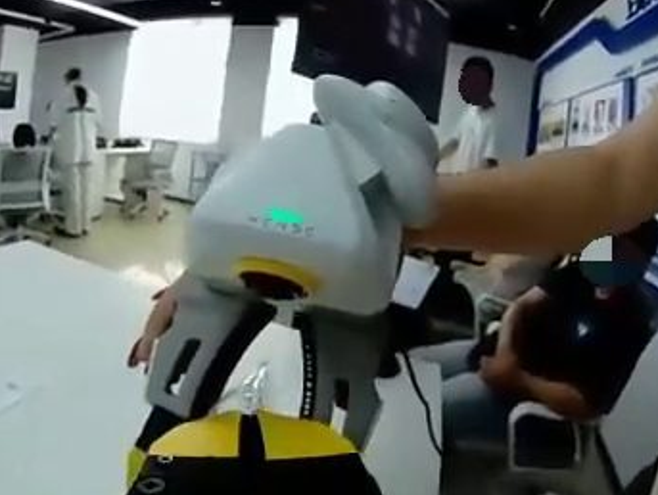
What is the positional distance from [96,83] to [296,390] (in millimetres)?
6024

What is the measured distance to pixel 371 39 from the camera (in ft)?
2.689

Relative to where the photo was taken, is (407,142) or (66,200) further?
(66,200)

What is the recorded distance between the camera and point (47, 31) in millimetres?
4742

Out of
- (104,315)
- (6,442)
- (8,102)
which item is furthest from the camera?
(8,102)

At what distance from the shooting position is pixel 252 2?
4.316m

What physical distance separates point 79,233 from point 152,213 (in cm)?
111.0

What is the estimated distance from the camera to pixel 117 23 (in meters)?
4.699

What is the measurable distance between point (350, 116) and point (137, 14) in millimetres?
6054

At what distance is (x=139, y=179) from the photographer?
4.249 metres

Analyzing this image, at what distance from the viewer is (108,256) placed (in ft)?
9.661

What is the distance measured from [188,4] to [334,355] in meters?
5.517

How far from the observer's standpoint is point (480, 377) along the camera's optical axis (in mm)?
1140

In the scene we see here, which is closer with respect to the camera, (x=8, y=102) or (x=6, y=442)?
(x=6, y=442)

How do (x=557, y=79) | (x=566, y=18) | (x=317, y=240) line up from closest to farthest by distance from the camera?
1. (x=317, y=240)
2. (x=566, y=18)
3. (x=557, y=79)

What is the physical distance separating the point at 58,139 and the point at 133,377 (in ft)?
10.296

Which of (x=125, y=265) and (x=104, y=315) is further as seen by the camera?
(x=125, y=265)

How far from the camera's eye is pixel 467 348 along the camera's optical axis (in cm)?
129.8

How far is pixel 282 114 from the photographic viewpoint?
15.457 feet

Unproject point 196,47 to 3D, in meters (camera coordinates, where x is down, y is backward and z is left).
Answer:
(-2.657, -4.683, 1.667)

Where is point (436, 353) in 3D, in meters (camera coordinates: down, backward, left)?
(0.366, -1.346, -0.382)

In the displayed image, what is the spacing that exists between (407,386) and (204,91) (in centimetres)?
496.7

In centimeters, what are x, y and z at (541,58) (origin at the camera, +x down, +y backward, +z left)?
(-203.0, -378.9, -252.3)
